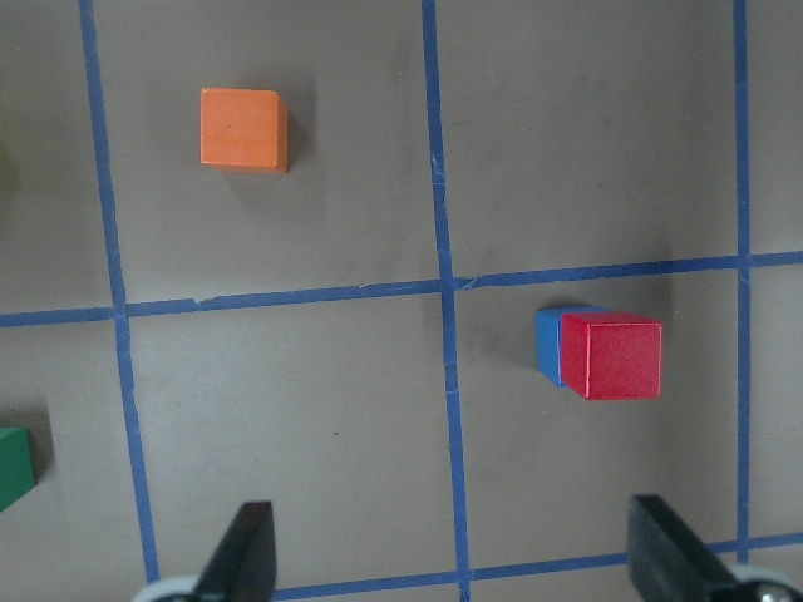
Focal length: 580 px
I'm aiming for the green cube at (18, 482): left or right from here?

left

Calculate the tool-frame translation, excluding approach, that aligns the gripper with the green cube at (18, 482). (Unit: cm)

29.4 to the left, 9.7 down

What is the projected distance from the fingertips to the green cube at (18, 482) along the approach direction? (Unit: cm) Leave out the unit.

25.3

